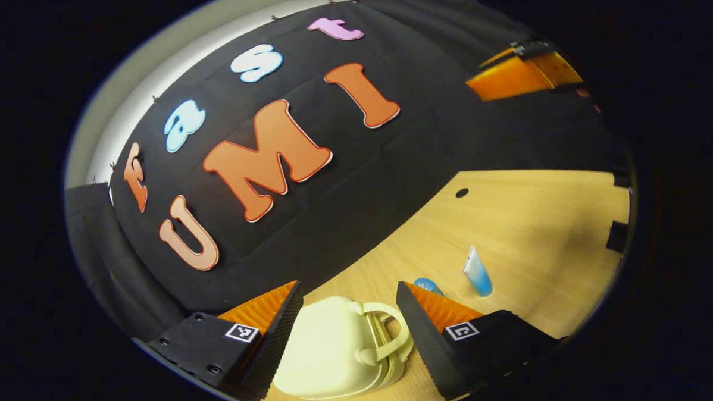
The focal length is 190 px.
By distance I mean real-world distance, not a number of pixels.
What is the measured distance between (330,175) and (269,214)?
0.876 feet

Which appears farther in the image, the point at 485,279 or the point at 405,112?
the point at 405,112

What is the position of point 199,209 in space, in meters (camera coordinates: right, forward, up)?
(-0.589, 0.535, -0.035)

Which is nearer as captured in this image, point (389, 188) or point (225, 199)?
point (225, 199)

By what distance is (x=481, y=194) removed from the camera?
588 millimetres

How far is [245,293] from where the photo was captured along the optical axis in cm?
64.4

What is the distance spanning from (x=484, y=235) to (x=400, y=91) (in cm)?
65.7

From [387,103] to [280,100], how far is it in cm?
39.5

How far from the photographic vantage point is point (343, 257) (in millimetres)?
728

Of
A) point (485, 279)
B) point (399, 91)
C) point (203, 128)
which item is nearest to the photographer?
point (485, 279)

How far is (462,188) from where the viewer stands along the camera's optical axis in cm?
70.7

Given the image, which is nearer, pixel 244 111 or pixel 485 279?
pixel 485 279

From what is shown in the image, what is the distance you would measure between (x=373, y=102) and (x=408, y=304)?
0.716 meters

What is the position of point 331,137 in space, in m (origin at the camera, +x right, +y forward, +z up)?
(-0.086, 0.623, 0.250)

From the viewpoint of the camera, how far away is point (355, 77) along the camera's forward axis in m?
0.585

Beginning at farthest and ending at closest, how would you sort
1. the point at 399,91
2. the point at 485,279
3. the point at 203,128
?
the point at 399,91 > the point at 203,128 > the point at 485,279

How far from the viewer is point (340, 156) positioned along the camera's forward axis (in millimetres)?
649

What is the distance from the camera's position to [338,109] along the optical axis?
23.74 inches

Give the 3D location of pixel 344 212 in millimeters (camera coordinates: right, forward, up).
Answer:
(-45, 693, -48)

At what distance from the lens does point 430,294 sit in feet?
0.370

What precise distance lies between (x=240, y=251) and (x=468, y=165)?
3.151 feet

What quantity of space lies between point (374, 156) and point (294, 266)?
0.568 metres

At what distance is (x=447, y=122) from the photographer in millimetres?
594
